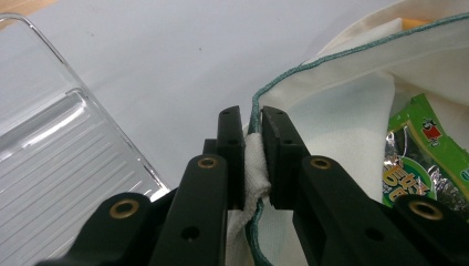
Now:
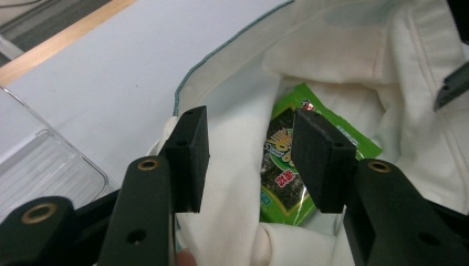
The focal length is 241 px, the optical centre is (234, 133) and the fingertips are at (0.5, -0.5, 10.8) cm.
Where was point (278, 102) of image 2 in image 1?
[391, 116]
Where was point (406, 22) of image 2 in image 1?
out of view
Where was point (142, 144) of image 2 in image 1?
[200, 131]
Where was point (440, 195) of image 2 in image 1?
out of view
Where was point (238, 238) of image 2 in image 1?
out of view
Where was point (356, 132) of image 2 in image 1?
out of view
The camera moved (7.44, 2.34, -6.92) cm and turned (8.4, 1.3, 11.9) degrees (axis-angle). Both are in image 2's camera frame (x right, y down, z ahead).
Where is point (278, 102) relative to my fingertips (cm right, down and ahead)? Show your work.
Same point in image 1: (391, 116)
Lens distortion: small
Corrected for the turn = (391, 116) rotated by (-8.4, -1.3, -11.9) degrees = (379, 120)
Disparity in x = 379 - 278 = 101 px
Pixels from centre = 379 - 234 = 145 px
Depth = (focal length · move right - pixels from centre · move ahead) / disparity = (241 · 7.44 - 145 · (-6.92)) / 101 = (1793.04 - (-1003.4)) / 101 = 2796.44 / 101 = 27.7 cm
Right of the camera = (x - centre x) · depth / focal length = (278 - 234) · 27.7 / 241 = 5.1 cm
Down from the camera = (y - centre y) · depth / focal length = (102 - 133) · 27.7 / 241 = -3.6 cm
From the fingertips = (right, down, depth) - fingertips = (5.1, -3.6, 27.7) - (0.5, -0.5, 10.8) = (4.6, -3.1, 16.9) cm
If I closed now, would that point be between the fingertips? no
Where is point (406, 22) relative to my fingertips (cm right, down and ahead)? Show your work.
Same point in image 1: out of view, so can't triangulate
Depth ≈ 23.5 cm
Right of the camera ≈ 17.0 cm
Down from the camera ≈ -10.9 cm
From the fingertips = (right, down, depth) - fingertips = (17.0, -10.9, 23.5) - (0.5, -0.5, 10.8) = (16.5, -10.4, 12.7) cm
If I closed now, would that point be between the fingertips? no
